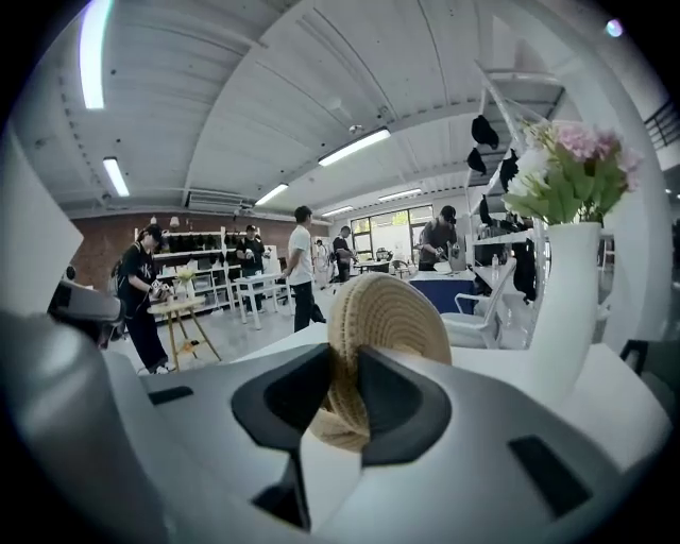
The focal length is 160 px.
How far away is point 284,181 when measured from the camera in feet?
10.454

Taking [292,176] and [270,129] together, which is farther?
[292,176]

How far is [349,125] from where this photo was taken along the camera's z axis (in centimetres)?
187.5

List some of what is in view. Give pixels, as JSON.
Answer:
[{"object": "lid", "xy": [392, 324]}]

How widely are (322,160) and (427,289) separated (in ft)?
7.687

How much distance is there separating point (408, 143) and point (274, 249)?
4.174 m

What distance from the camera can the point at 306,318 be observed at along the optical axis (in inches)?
66.08

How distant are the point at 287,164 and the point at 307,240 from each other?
220.0 centimetres

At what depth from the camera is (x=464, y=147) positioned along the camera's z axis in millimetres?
2164

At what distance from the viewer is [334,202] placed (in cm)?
468.1

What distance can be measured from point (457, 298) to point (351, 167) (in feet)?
10.547

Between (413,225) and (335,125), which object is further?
(413,225)

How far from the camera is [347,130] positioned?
6.442 feet

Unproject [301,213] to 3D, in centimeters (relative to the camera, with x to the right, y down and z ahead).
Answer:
(-47.9, -60.8, 164.8)

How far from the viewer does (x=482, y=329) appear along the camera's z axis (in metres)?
0.613

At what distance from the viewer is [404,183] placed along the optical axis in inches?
138.82

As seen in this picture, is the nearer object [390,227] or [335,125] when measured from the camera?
[335,125]

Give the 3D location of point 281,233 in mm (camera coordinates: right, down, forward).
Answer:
(-2104, -1172, 4957)
